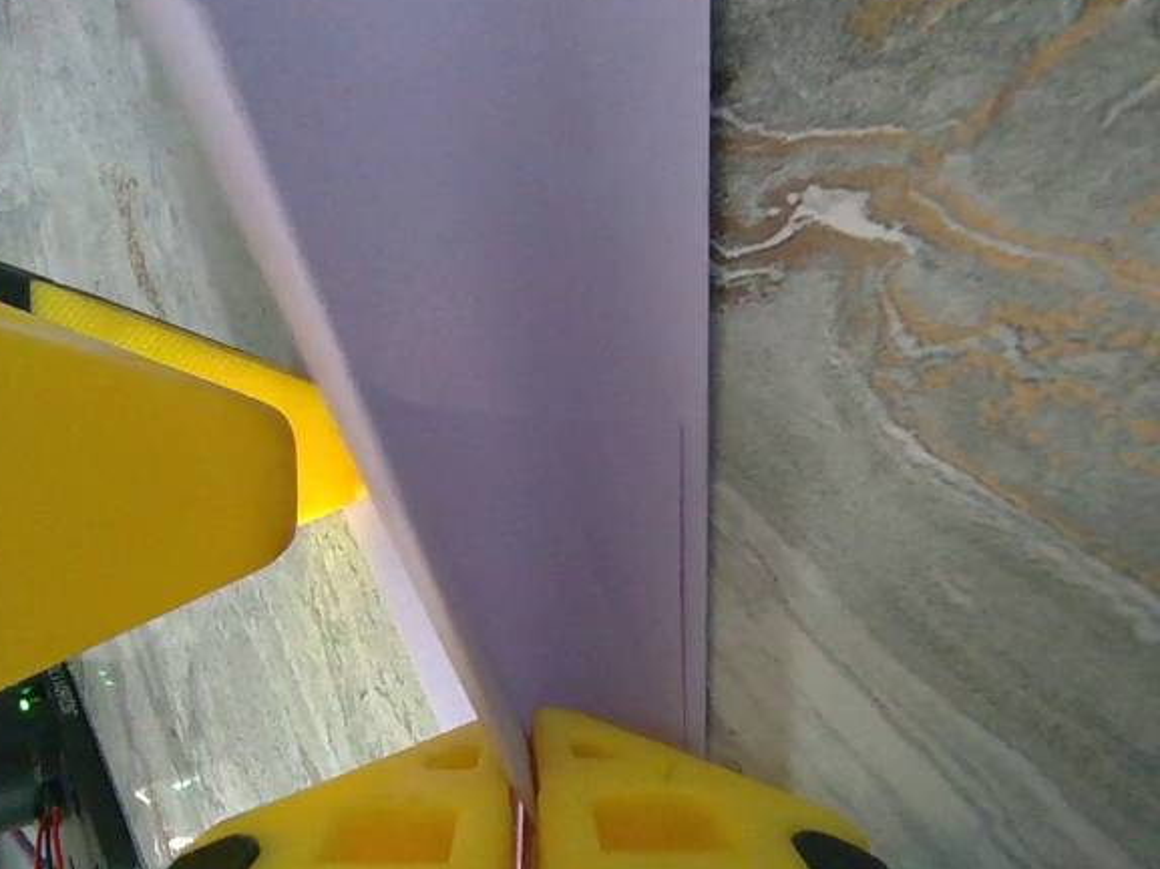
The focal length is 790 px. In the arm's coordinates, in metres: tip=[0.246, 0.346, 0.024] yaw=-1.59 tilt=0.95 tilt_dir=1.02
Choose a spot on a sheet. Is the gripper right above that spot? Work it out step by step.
Sheet: pixel (517, 332)
Spot straight below the gripper: (575, 734)
Offset right in the picture ≈ 0.004 m
Offset up in the picture ≈ 0.049 m
Picture right, in the arm's axes = (cos(yaw), sin(yaw)) = (cos(-1.59), sin(-1.59)) = (-0.019, -1.000)
Picture up, in the arm's axes = (-sin(yaw), cos(yaw)) = (1.000, -0.019)
Move = offset right * picture right + offset up * picture up = 0.004 * (-0.019, -1.000) + 0.049 * (1.000, -0.019) = (0.049, -0.005) m
Goal = tip + move = (0.246, 0.346) + (0.049, -0.005) = (0.295, 0.341) m
Length of the move = sqrt(0.049^2 + (-0.005)^2) = 0.049 m
Lined up (within 0.02 m)? 0.049 >= 0.02, so no
